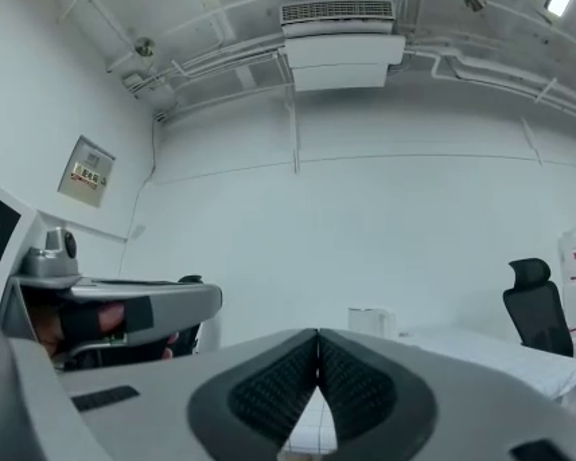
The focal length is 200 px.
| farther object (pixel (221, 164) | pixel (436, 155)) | pixel (221, 164) |
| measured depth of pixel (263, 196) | 1.37 m |
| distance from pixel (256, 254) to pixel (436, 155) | 1.43 m |
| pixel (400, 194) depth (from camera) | 1.17 m |
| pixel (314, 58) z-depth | 1.27 m |
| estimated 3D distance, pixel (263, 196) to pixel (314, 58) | 1.15 m |
